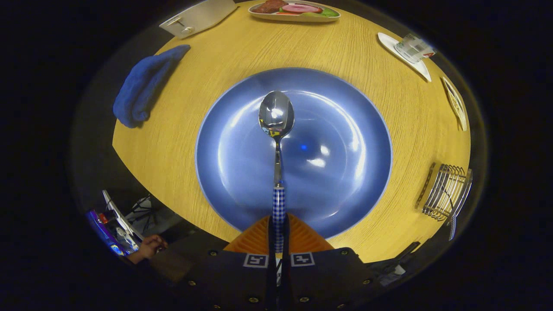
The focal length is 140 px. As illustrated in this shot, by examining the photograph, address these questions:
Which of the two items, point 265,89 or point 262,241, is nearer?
point 262,241

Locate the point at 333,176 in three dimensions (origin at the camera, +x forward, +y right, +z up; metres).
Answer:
(0.146, 0.057, -0.019)

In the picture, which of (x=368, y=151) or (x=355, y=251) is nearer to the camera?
(x=368, y=151)

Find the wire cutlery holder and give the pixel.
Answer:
(445, 191)

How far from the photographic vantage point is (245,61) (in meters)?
0.142

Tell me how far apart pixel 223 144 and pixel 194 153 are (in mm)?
60

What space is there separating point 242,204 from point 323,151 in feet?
0.362

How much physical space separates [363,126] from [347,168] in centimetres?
5.7

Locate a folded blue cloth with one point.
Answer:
(141, 86)

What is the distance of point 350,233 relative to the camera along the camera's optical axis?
157 mm

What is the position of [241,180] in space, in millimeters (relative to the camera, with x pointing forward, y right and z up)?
(149, -42, -24)

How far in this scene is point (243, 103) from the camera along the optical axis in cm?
13.1

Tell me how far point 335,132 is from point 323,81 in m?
0.065

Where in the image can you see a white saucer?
(420, 69)

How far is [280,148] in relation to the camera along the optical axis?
5.67 inches

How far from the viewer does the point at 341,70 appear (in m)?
0.133

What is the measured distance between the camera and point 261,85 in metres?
0.124

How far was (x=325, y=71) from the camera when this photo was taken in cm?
13.6

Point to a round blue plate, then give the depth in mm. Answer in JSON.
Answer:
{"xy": [345, 129], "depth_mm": 138}

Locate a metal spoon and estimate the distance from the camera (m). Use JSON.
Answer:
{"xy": [276, 116], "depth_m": 0.130}

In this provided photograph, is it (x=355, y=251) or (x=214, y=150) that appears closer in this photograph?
(x=214, y=150)

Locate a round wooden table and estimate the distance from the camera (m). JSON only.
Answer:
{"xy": [172, 142], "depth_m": 0.165}

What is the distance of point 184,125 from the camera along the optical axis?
0.160m
